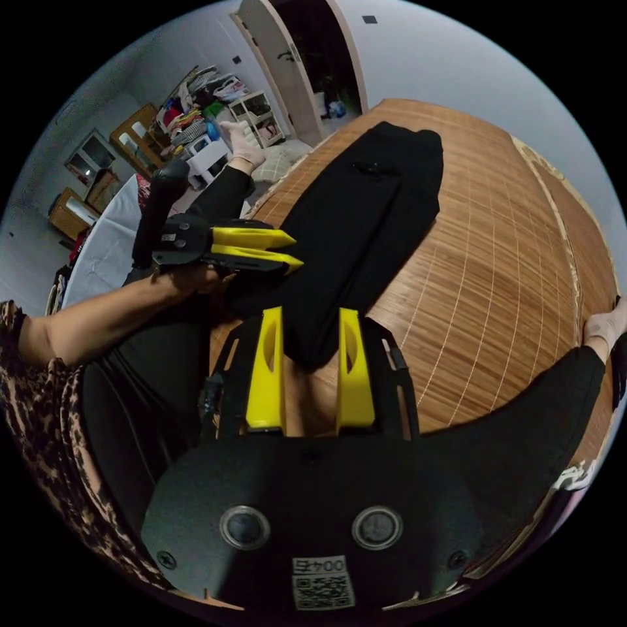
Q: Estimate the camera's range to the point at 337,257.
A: around 255 mm
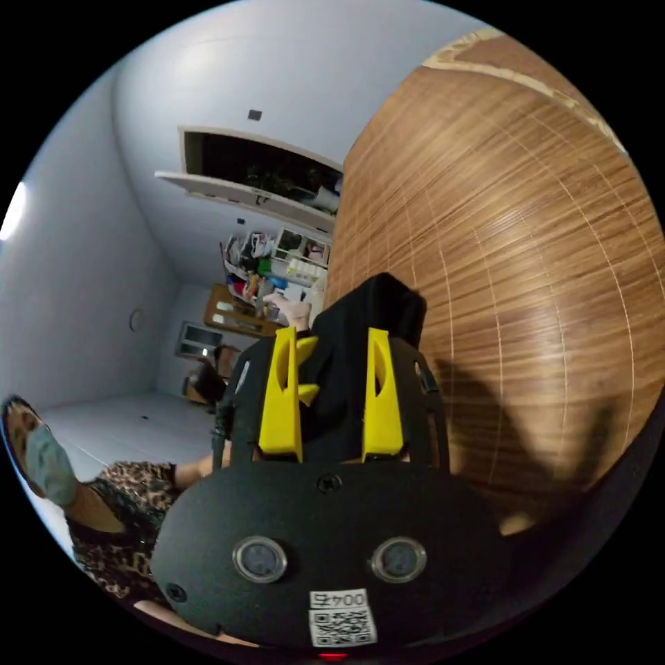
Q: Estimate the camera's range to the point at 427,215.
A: around 291 mm
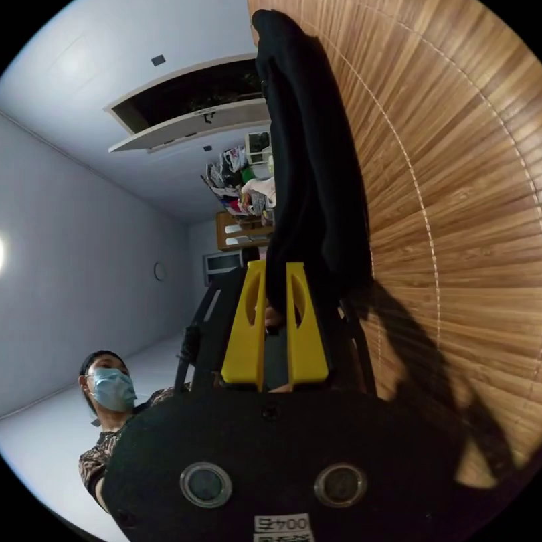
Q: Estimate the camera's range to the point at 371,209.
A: around 142 mm
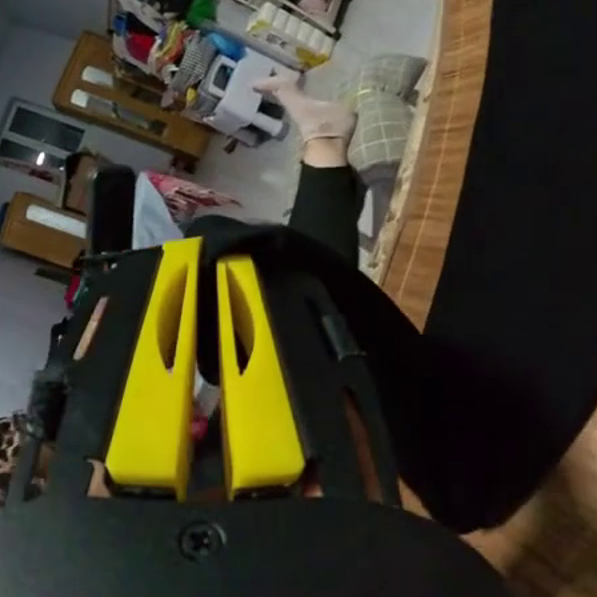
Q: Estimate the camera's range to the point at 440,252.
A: around 505 mm
